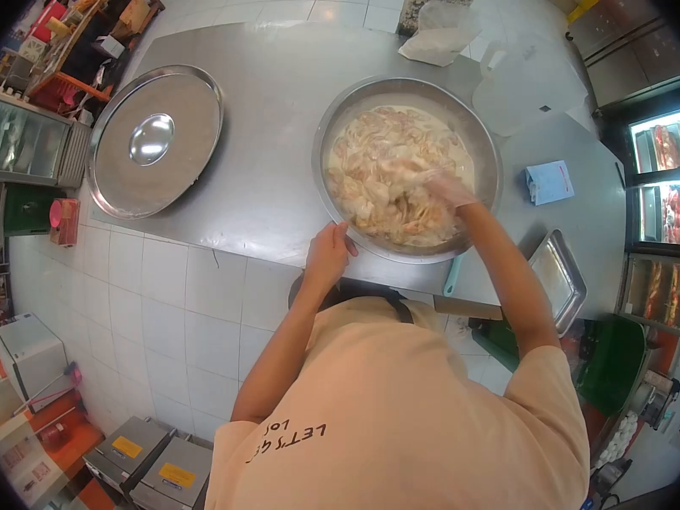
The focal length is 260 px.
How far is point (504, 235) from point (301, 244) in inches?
16.22

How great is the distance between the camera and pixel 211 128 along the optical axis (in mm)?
545

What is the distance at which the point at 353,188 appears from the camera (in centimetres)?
47.2

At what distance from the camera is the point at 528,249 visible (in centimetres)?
57.4

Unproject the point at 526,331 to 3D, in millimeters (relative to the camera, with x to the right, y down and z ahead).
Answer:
(280, 114, 308)

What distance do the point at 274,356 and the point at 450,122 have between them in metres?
0.579

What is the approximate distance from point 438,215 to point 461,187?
0.218 ft

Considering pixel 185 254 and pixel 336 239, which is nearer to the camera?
pixel 336 239

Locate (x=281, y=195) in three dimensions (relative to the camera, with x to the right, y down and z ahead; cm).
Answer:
(-13.0, -13.1, 55.7)

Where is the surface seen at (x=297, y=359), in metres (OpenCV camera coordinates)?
(-0.064, 0.157, 0.368)

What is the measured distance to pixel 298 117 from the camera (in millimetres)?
552

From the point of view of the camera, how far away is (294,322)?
1.223 feet

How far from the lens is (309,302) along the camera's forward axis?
14.88 inches

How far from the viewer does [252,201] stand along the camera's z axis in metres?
0.555

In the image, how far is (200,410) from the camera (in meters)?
1.398

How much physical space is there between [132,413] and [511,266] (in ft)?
8.500

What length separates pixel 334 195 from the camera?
49.3 centimetres

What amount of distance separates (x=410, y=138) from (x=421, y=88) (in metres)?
0.117

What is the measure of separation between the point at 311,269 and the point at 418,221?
205mm
